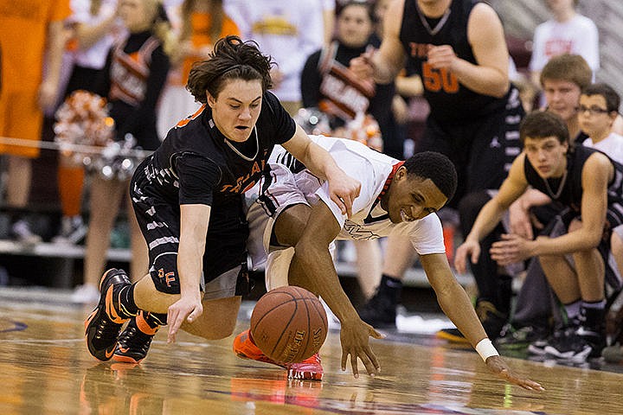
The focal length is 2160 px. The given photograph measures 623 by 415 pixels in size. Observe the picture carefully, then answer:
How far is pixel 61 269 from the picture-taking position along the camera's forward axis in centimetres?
1828

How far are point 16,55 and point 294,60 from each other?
2.13 m

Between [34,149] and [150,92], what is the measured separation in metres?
1.10

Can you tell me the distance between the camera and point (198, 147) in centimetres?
772

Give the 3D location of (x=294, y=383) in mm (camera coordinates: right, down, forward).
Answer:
(-58, 604, 7410)

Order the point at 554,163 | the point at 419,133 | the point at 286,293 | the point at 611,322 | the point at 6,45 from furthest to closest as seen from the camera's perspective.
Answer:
the point at 419,133 > the point at 6,45 > the point at 611,322 > the point at 554,163 > the point at 286,293

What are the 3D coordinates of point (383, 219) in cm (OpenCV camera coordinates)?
(28, 5, 836)

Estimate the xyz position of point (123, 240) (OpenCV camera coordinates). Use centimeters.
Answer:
(-161, 28, 1844)

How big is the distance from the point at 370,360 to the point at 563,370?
9.42ft

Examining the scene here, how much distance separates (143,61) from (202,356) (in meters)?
7.35

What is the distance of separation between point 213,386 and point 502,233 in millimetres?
6409

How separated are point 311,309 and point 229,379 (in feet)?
1.63

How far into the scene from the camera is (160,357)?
889 cm

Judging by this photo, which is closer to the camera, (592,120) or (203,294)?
(203,294)

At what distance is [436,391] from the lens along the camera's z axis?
7.50 metres

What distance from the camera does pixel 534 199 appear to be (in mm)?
12945

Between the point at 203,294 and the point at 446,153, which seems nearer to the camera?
the point at 203,294

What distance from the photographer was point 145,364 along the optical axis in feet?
27.0

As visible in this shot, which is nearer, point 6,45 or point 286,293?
point 286,293

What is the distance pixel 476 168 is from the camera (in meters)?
13.0

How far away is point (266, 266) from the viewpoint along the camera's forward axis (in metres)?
9.19

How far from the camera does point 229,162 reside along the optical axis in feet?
25.7

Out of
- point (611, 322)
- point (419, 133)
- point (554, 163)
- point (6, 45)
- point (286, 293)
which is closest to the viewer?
point (286, 293)
